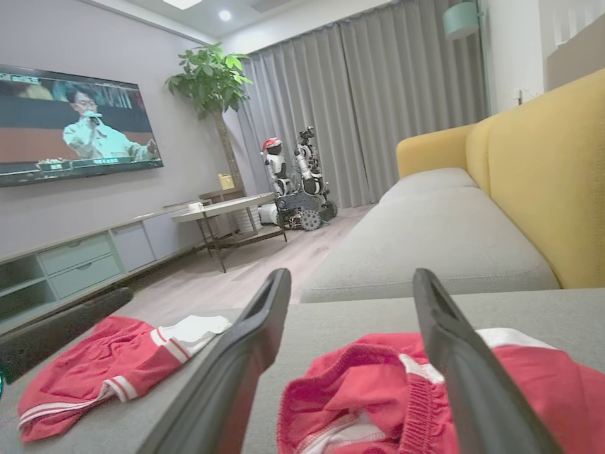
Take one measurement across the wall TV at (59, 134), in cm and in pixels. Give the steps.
Real size ≈ 73.1 cm
Edges: (51, 72), (65, 179)
Apparent size = sqrt((65 - 51)^2 + (179 - 72)^2) = 108 px
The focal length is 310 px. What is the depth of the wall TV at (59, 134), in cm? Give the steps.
Distance from the camera = focal length * real size / apparent size = 310 * 73.1 / 108 = 209.8 cm
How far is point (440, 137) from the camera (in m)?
2.695
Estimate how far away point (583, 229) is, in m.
0.528
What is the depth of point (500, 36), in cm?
229.9
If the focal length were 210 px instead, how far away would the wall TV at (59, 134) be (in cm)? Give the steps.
Distance from the camera = focal length * real size / apparent size = 210 * 73.1 / 108 = 142.1 cm
